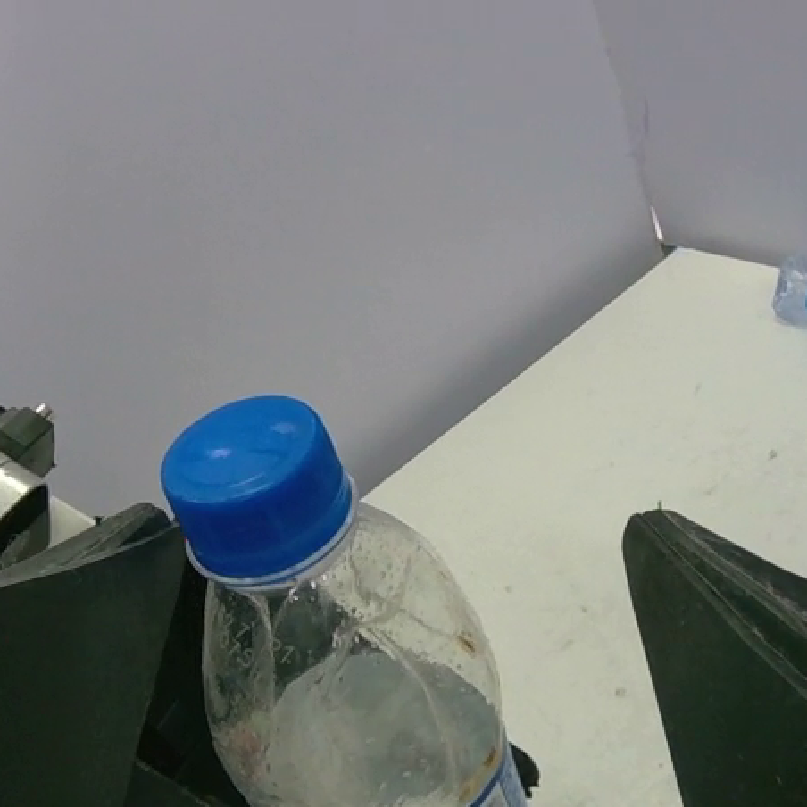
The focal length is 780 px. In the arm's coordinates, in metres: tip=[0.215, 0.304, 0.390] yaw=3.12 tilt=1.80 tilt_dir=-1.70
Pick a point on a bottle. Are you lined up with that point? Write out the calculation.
Bottle: pixel (352, 688)
Going straight down, the gripper lands at: (411, 538)
Error right in the image ≈ -0.015 m
Error up in the image ≈ -0.024 m
Image right, in the arm's axes = (cos(yaw), sin(yaw)) = (cos(3.12), sin(3.12)) = (-1.000, 0.022)
Image up, in the arm's axes = (-sin(yaw), cos(yaw)) = (-0.022, -1.000)
Move = error right × image right + error up × image up = -0.015 × (-1.000, 0.022) + (-0.024) × (-0.022, -1.000) = (0.016, 0.024) m
New position = tip + move = (0.215, 0.304) + (0.016, 0.024) = (0.231, 0.328) m
Distance to move = √(0.016² + 0.024²) = 0.029 m
Lined up (within 0.02 m)? 0.029 ≥ 0.02, so no
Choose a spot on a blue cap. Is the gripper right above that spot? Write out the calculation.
Blue cap: pixel (252, 472)
Going straight down, the gripper lands at: (411, 538)
Error right in the image ≈ -0.011 m
Error up in the image ≈ -0.016 m (measured parallel to the ground, though from here the point appears above the landing spot)
Image right, in the arm's axes = (cos(yaw), sin(yaw)) = (cos(3.12), sin(3.12)) = (-1.000, 0.022)
Image up, in the arm's axes = (-sin(yaw), cos(yaw)) = (-0.022, -1.000)
Move = error right × image right + error up × image up = -0.011 × (-1.000, 0.022) + (-0.016) × (-0.022, -1.000) = (0.011, 0.016) m
New position = tip + move = (0.215, 0.304) + (0.011, 0.016) = (0.226, 0.320) m
Distance to move = √(0.011² + 0.016²) = 0.019 m
Lined up (within 0.02 m)? 0.019 < 0.02, so yes
